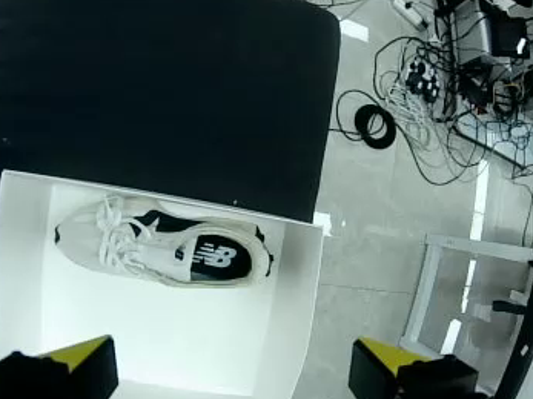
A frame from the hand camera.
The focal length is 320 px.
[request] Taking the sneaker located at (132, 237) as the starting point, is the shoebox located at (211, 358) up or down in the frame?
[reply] down
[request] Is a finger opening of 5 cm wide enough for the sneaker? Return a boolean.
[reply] false
